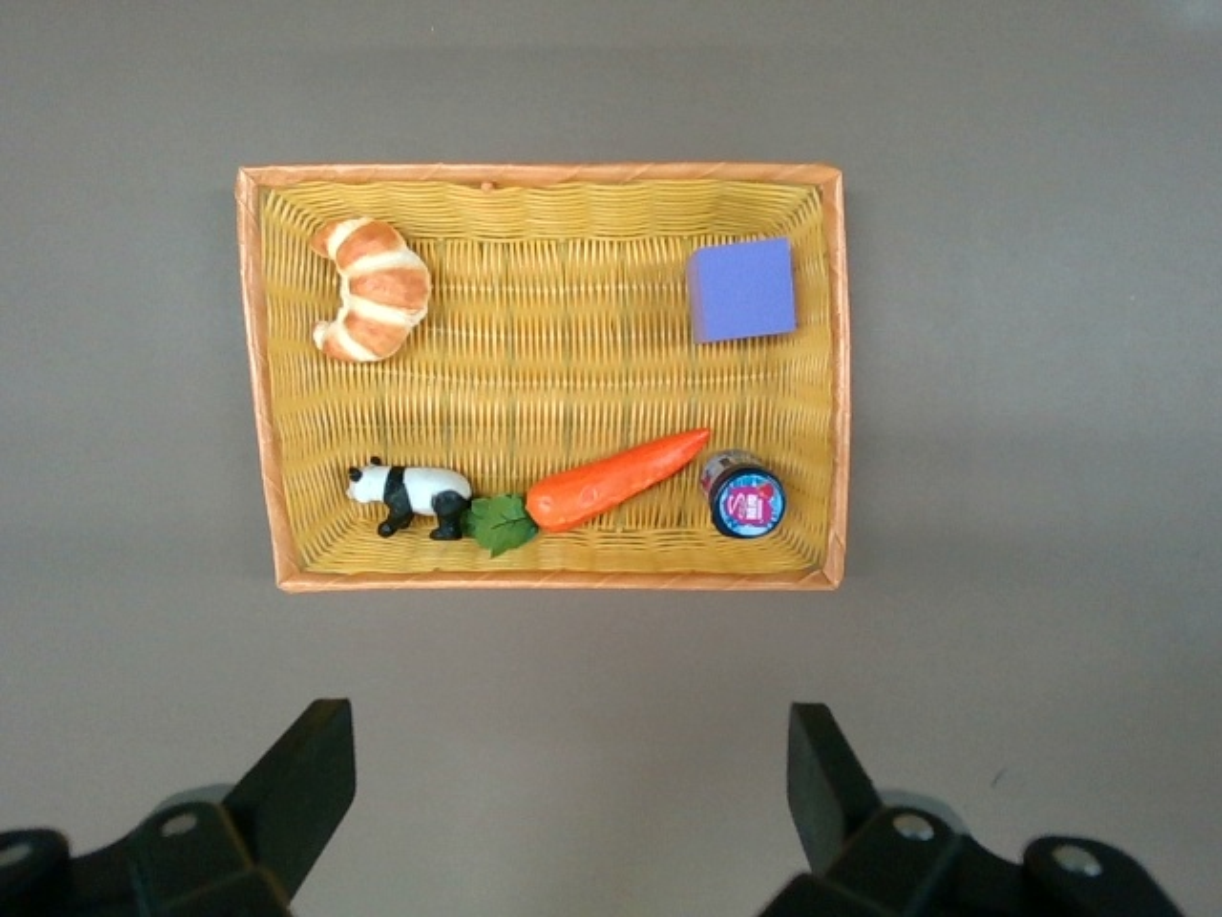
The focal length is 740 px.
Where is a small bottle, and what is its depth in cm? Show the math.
Position in the image: (745, 495)
Edges: (709, 504), (780, 481)
Apparent size = sqrt((780 - 709)^2 + (504 - 481)^2) = 75 px
True size: about 4.8 cm
Depth = focal length * true size / apparent size = 740 * 4.8 / 75 = 47.4 cm
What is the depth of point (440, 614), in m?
0.58
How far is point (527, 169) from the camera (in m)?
0.47
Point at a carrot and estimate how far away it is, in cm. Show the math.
Position in the image: (562, 501)
Edges: (529, 515), (703, 445)
Apparent size = sqrt((703 - 529)^2 + (515 - 445)^2) = 188 px
True size: about 13.4 cm
Depth = focal length * true size / apparent size = 740 * 13.4 / 188 = 52.7 cm
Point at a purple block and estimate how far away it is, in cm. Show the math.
Position in the image: (739, 281)
Edges: (689, 296), (792, 284)
Apparent size = sqrt((792 - 689)^2 + (296 - 284)^2) = 104 px
True size: about 6.7 cm
Depth = focal length * true size / apparent size = 740 * 6.7 / 104 = 47.7 cm
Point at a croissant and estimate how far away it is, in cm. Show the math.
Position in the image: (384, 276)
Edges: (370, 220), (373, 359)
Apparent size = sqrt((373 - 370)^2 + (359 - 220)^2) = 139 px
True size: about 9.3 cm
Depth = focal length * true size / apparent size = 740 * 9.3 / 139 = 49.5 cm
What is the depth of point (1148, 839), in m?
0.61
